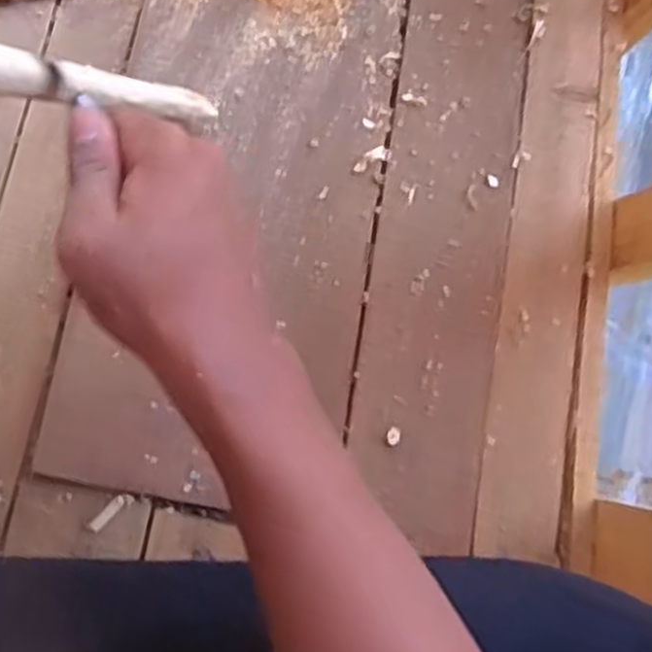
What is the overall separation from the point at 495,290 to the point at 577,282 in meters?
0.06

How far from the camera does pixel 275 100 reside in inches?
21.92

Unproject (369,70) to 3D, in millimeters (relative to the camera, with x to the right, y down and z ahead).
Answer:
(33, -190, 575)

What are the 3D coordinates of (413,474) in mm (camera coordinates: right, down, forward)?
(50, 90, 563)

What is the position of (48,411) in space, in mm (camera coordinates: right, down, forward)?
(-180, 56, 502)

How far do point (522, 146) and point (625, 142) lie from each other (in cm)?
56.7

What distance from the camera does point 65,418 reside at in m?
0.50

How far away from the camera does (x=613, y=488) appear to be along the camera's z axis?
1.14m

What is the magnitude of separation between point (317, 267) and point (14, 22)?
28.8 cm

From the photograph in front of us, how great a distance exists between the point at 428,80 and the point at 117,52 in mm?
233

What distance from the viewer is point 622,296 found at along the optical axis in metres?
1.13

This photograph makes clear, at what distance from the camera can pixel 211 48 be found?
549 millimetres

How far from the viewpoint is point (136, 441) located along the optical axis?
0.52 meters

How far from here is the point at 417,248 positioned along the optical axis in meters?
0.57

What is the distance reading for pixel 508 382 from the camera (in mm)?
583

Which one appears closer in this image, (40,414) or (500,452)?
(40,414)

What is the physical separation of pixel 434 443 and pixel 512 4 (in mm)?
328

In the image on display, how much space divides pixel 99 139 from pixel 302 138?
0.27 meters

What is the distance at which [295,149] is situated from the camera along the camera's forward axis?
55.7cm
